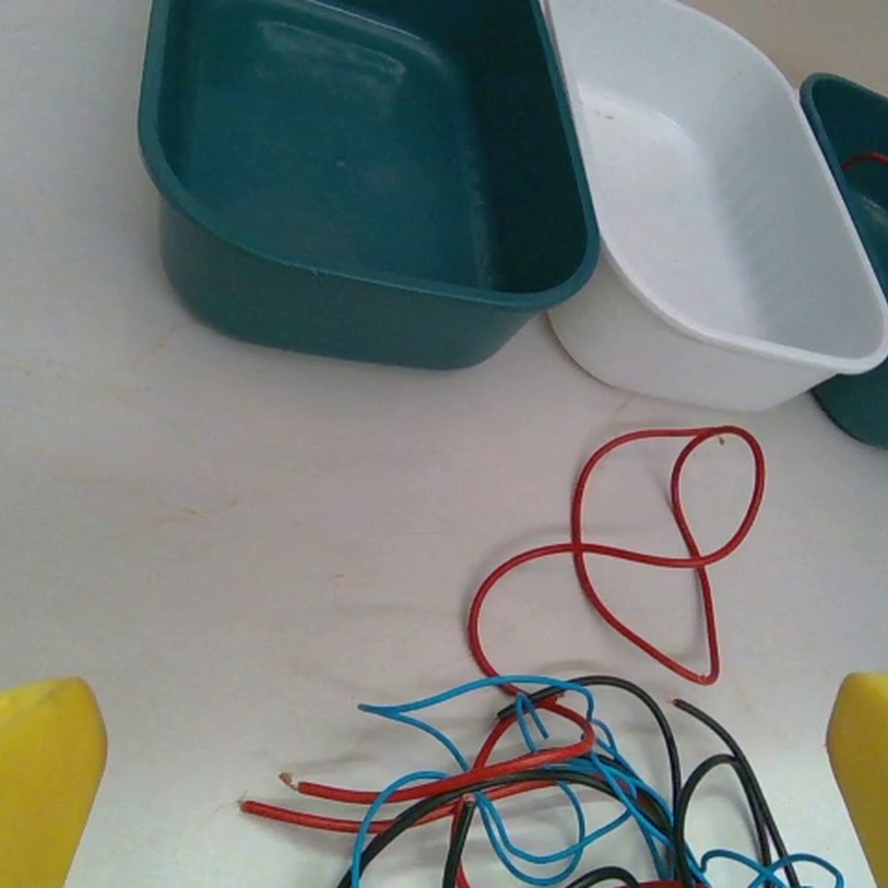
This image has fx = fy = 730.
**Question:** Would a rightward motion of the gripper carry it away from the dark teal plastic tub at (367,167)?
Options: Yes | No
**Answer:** Yes

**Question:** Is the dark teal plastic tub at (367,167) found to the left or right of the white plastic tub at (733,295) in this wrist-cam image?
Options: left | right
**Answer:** left

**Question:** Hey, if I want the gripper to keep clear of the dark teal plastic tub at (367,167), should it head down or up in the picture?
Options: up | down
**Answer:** down

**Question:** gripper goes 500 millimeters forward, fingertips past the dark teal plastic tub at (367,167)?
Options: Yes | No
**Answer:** Yes

